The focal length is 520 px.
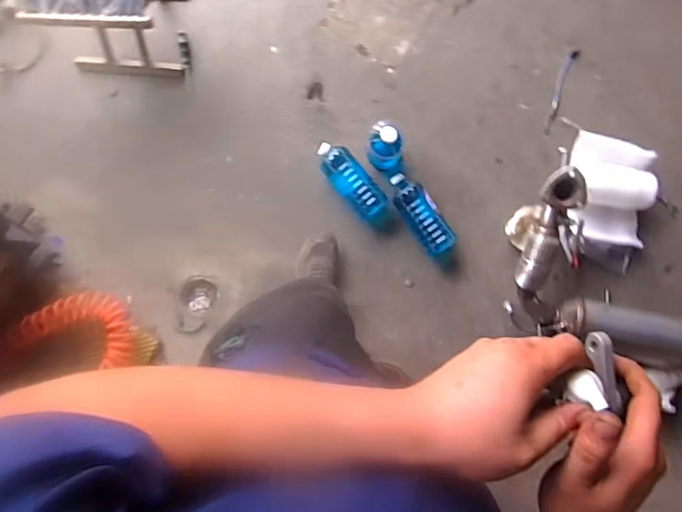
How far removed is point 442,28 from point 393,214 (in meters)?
0.54

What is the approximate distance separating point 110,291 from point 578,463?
4.535 feet

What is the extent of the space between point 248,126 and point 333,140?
24.2 centimetres

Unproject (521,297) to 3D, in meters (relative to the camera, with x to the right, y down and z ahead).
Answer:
(0.490, 0.111, 1.363)

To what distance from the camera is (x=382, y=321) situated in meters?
1.46

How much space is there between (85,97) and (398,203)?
0.90m

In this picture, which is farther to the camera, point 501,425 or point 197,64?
point 197,64

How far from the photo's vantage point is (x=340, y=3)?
1453 mm

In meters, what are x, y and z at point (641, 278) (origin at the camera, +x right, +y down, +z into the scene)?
(0.879, 0.066, 1.439)

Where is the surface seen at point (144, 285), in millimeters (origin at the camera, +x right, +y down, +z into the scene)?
(-543, 80, 1500)

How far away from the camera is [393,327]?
1451 mm

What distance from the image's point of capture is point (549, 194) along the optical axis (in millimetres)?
1205

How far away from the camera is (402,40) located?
4.687 feet

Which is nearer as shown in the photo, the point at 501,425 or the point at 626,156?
the point at 501,425

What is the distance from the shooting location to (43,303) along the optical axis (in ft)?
4.78

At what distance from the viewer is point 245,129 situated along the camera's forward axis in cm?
147.1

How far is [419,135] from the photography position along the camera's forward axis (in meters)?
1.43

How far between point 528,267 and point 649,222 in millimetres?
476

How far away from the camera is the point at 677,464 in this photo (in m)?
1.51

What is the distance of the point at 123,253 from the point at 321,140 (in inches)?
24.91
